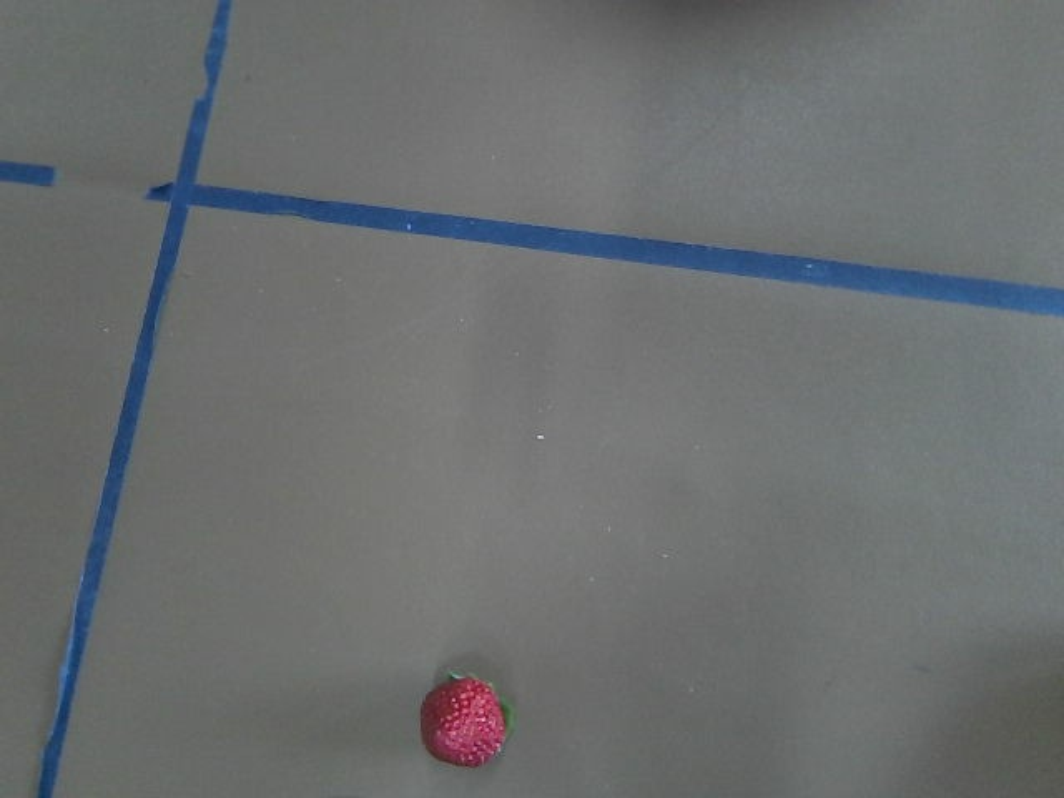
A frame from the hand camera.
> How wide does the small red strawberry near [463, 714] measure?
~3.3 cm
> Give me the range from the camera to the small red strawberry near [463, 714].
~27.9 cm
